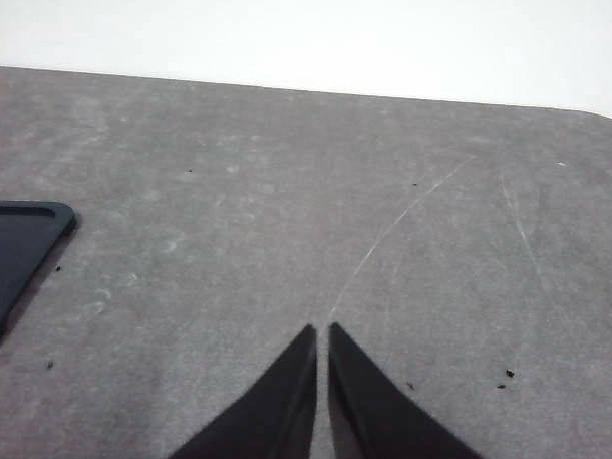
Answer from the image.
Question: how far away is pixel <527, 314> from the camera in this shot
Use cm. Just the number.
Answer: 31.1

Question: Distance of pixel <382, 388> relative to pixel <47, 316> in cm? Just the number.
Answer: 25.6

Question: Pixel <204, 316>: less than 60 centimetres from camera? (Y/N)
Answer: Y.

